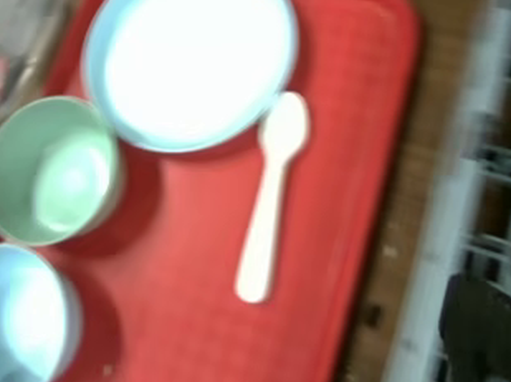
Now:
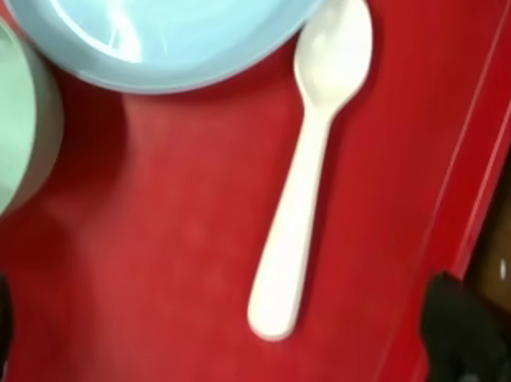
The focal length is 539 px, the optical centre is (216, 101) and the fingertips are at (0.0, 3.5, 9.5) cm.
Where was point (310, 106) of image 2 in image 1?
[270, 160]
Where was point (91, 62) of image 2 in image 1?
[141, 137]
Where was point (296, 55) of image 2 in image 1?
[260, 132]
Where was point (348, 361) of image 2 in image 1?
[301, 316]
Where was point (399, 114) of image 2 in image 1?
[323, 163]
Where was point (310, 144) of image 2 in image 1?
[271, 181]
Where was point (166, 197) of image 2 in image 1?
[186, 219]
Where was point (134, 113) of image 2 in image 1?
[166, 169]
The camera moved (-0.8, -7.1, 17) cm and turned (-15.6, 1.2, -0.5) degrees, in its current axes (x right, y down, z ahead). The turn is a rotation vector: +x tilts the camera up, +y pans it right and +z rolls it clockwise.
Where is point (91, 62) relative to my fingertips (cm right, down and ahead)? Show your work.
Match in image 1: (141, 137)
Lens distortion: small
With the camera's turn undone = (141, 137) rotated by (15.6, -1.2, 0.5) degrees = (128, -12)
Shift in y = -12 - 62 = -74 px
Pixels from centre = -12 - 101 = -113 px
Depth = (focal length · move down - pixels from centre · move ahead) / shift = (539 · (-7.1) - (-113) · 17) / (-74) = (-3826.9 - (-1921)) / (-74) = -1905.9 / (-74) = 25.8 cm
Right of the camera = (x - centre x) · depth / focal length = (91 - 216) · 25.8 / 539 = -6.0 cm
Down from the camera = (y - centre y) · depth / focal length = (62 - 101) · 25.8 / 539 = -1.9 cm
From the fingertips = (right, down, depth) - fingertips = (-6.0, -1.9, 25.8) - (0.0, 3.5, 9.5) = (-6.0, -5.4, 16.3) cm
Between the fingers? no
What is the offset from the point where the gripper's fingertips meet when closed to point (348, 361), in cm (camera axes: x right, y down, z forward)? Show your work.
Match in image 1: (301, 316)
Lens distortion: small
With the camera's turn undone = (301, 316) rotated by (15.6, -1.2, 0.5) degrees = (283, 159)
Shift in y = 159 - 361 = -202 px
Pixels from centre = 159 - 101 = 58 px
Depth = (focal length · move down - pixels from centre · move ahead) / shift = (539 · (-7.1) - 58 · 17) / (-202) = (-3826.9 - 986) / (-202) = -4812.9 / (-202) = 23.8 cm
Right of the camera = (x - centre x) · depth / focal length = (348 - 216) · 23.8 / 539 = 5.8 cm
Down from the camera = (y - centre y) · depth / focal length = (361 - 101) · 23.8 / 539 = 11.5 cm
From the fingertips = (right, down, depth) - fingertips = (5.8, 11.5, 23.8) - (0.0, 3.5, 9.5) = (5.8, 8.0, 14.3) cm
Between the fingers? no
